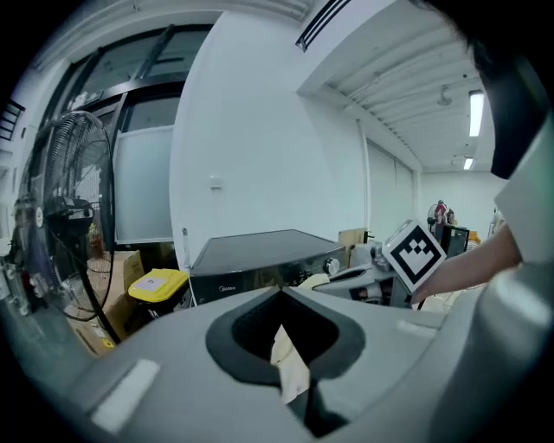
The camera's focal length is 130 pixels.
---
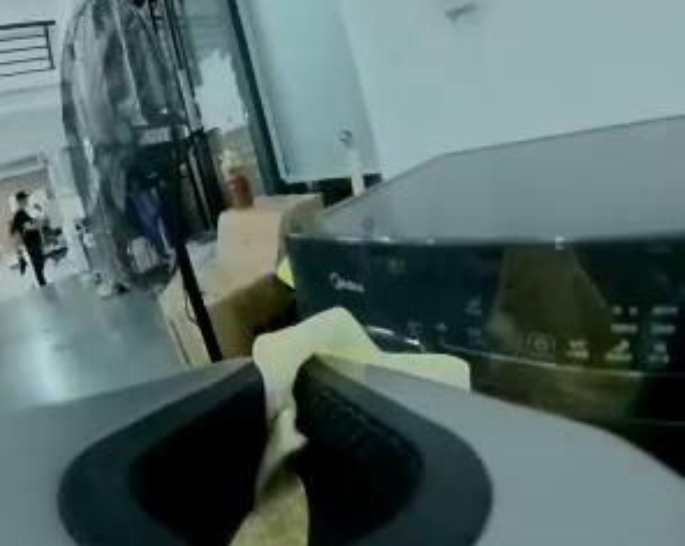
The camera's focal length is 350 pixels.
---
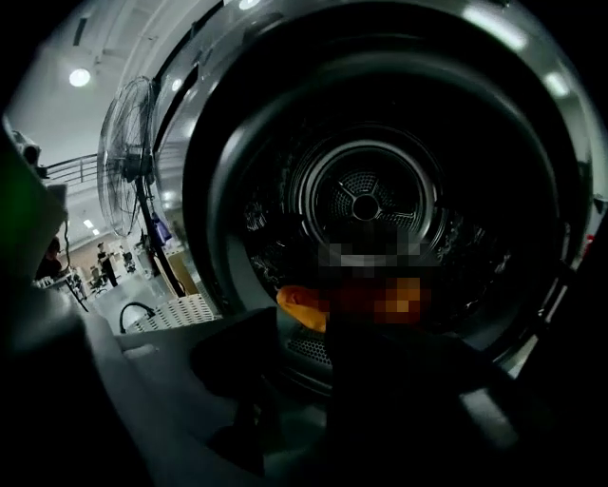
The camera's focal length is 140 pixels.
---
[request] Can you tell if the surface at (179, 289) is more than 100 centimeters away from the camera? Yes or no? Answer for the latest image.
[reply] no
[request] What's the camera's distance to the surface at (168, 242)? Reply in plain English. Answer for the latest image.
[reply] The depth is 110.9 centimeters.
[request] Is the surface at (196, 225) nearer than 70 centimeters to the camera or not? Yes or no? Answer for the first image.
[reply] no
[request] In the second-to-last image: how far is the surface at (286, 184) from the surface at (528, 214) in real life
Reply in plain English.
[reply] About 180.4 centimeters apart.
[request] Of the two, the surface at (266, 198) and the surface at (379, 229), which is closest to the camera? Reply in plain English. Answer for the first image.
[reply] Should be the surface at (266, 198).
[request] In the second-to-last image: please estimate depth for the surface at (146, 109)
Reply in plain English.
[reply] The camera is 68.9 centimeters from the surface at (146, 109).
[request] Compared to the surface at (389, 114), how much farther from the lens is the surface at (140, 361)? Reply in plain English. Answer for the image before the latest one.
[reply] Something like 81.2 centimeters.
